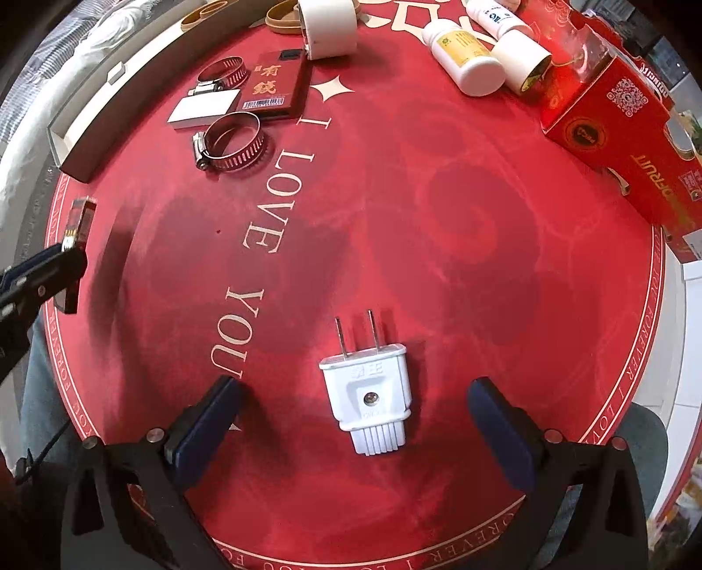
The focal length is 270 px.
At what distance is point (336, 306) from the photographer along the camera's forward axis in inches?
4.48

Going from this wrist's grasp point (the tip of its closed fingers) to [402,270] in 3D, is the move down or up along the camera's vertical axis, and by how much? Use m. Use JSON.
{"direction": "up", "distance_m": 0.049}

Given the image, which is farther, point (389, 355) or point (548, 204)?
point (548, 204)

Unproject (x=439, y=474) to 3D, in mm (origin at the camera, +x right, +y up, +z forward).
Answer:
(41, -84, 106)

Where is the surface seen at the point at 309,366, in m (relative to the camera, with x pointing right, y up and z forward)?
(-0.019, -0.028, 0.111)

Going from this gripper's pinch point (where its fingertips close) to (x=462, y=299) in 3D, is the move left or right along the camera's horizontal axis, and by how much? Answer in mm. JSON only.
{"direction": "right", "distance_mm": 47}

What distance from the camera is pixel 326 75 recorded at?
12.7cm

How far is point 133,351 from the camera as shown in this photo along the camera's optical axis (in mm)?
111

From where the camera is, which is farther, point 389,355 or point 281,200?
point 281,200

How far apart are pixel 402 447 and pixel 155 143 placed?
0.234 m

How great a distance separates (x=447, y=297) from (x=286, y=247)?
0.245 ft

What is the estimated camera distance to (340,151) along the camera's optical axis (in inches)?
4.76

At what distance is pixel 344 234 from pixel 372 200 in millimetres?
21

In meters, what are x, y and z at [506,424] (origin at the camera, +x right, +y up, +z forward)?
(0.051, -0.041, 0.072)

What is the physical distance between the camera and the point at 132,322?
112mm

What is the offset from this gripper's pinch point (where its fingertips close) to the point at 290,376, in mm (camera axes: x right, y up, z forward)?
(-28, 4, -19)

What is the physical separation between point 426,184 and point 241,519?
20.2 centimetres

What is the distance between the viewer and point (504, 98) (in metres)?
0.128

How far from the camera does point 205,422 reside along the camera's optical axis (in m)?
0.076

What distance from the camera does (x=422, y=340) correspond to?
113 mm

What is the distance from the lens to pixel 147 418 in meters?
0.107

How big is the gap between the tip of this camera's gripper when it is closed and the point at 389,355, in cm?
4.1

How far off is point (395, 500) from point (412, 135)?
0.187 meters

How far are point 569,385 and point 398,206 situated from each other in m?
0.135
